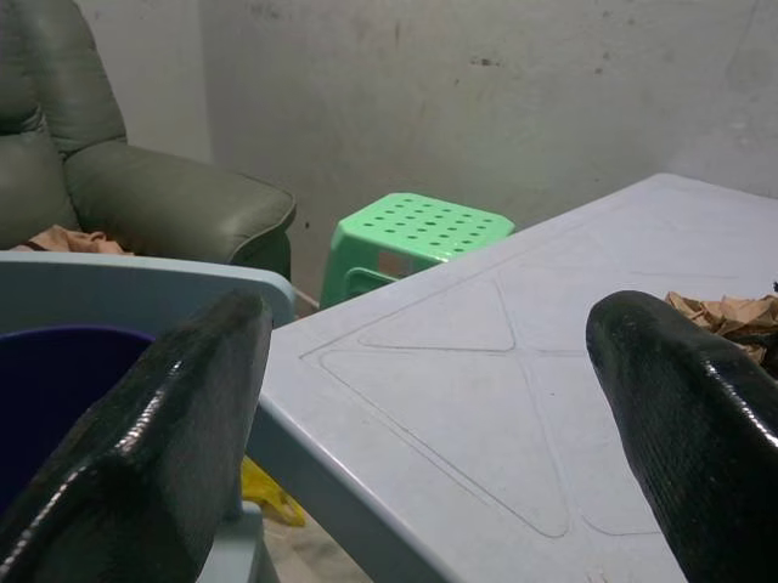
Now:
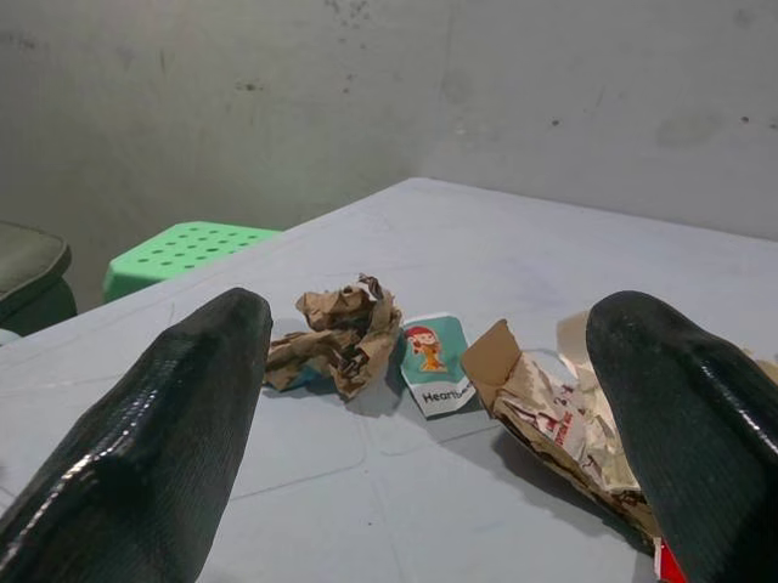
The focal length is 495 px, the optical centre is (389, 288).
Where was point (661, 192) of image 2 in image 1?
out of view
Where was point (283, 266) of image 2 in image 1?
[584, 254]
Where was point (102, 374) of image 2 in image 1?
[468, 346]
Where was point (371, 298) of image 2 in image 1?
out of view
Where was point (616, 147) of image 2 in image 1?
out of view
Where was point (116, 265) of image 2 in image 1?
[345, 226]
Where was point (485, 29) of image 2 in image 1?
out of view
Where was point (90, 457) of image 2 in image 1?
on the gripper
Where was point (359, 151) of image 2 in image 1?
[599, 138]
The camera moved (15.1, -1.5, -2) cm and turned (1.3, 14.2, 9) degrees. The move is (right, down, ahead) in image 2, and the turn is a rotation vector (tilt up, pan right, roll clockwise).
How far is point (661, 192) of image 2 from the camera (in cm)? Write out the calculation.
Match in image 1: out of view, so can't triangulate
Estimated depth ≈ 84.5 cm
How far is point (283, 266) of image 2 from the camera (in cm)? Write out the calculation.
Match in image 1: (584, 254)
Lens distortion: small
Without the rotation = (584, 254) rotated by (-1.3, -14.2, -9) degrees = (446, 248)
Disparity in x = 446 − 283 = 163 px
Pixels from centre = 446 − 389 = 57 px
Depth = (focal length × move right − pixels from centre × move ahead) ÷ disparity = (495 × 15.1 − 57 × (-2)) ÷ 163 = (7474.5 − (-114)) ÷ 163 = 7588.5 ÷ 163 = 46.6 cm
